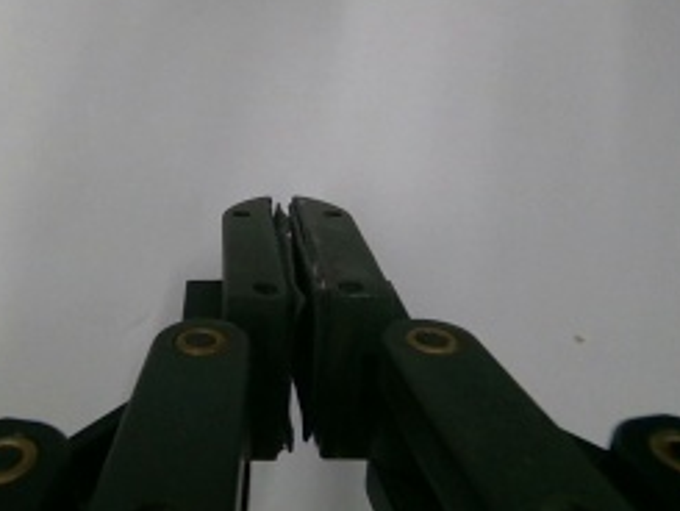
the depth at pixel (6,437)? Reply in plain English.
5.8 centimeters.

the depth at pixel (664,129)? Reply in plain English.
15.0 centimeters.

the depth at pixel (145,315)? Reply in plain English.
12.2 centimeters.

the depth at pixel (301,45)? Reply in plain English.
14.3 centimeters.

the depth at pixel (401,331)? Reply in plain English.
7.9 centimeters.

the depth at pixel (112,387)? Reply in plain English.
11.8 centimeters.

